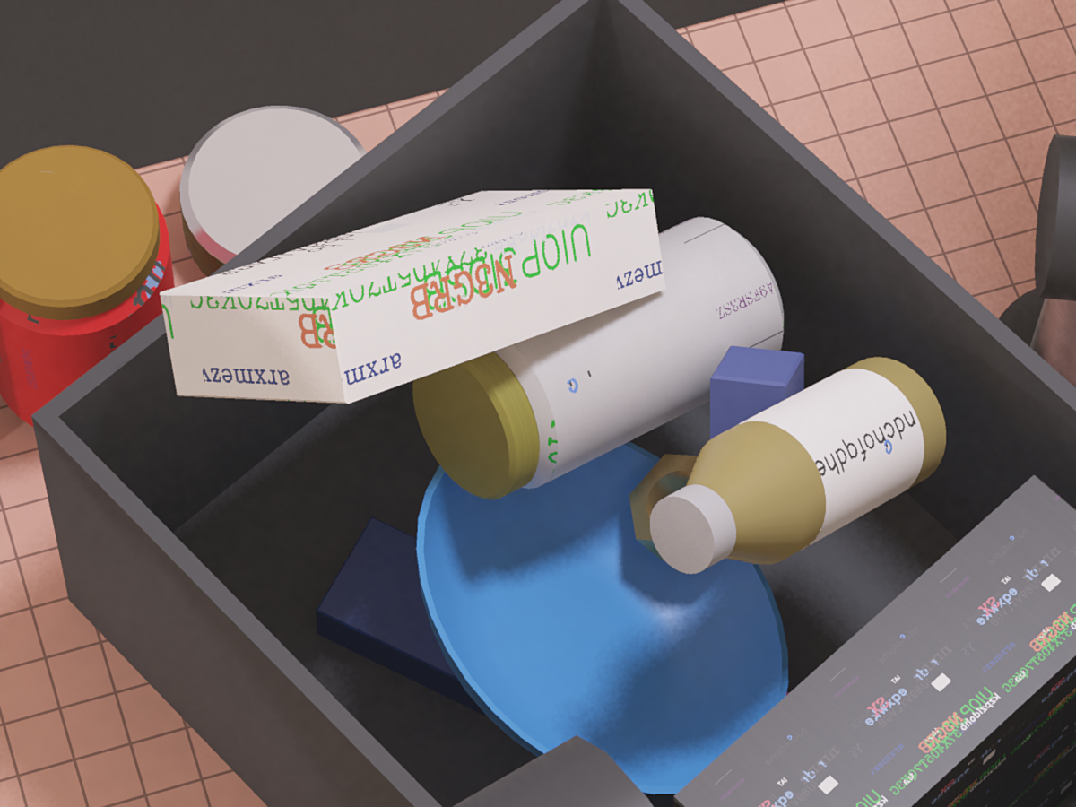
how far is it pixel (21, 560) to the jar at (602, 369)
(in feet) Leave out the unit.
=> 0.9
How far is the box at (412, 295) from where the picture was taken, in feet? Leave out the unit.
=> 4.4
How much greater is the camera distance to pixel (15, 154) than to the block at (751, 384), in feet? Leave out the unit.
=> 3.1
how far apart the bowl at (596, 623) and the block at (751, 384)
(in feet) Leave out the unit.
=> 0.4
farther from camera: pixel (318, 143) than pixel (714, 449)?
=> Yes
